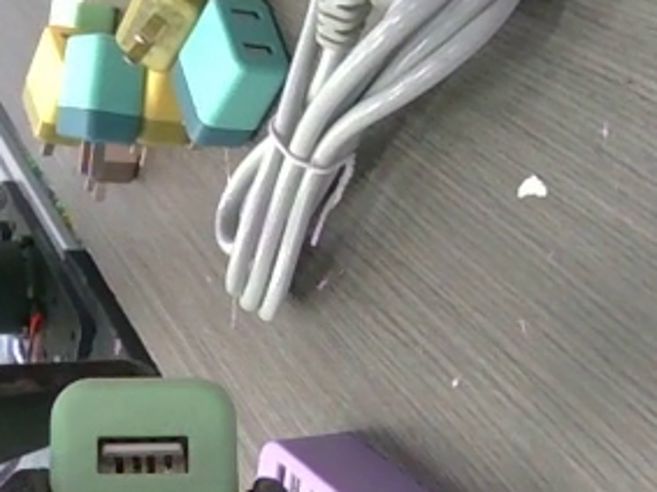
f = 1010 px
what is distance of the spot at (521,270) to the camera
A: 289 mm B: 406 mm C: 147 mm D: 206 mm

A: 289 mm

what is distance of the spot at (189,70) to the camera
A: 61 mm B: 403 mm C: 115 mm D: 215 mm

B: 403 mm

what is distance of the spot at (189,244) to the camera
A: 466 mm B: 231 mm C: 940 mm D: 1897 mm

A: 466 mm

what is distance of the spot at (405,223) to the camera
A: 701 mm B: 1482 mm C: 332 mm D: 3131 mm

C: 332 mm

what is distance of the spot at (31,386) to the camera
A: 155 mm B: 41 mm C: 80 mm

A: 155 mm

